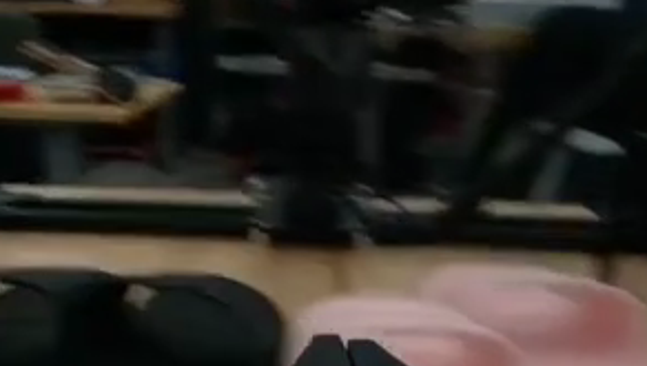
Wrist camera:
Prompt: Along the viewing direction, how far away is the surface at [91, 356]? No need to be exact. Reply in plain English.
Response: It's about 37 centimetres away.

Prompt: Quick check: how far is the surface at [422, 83] from the surface at [419, 258]? No need to be exact. Reply in plain English.
Response: I get 20 centimetres.

Prompt: Report the depth value at the surface at [643, 151]. No need to be exact. Reply in plain English.
Response: About 76 centimetres.

Prompt: Distance of the surface at [442, 198] from the lens? No need to be exact. Reply in plain English.
Response: Around 82 centimetres.

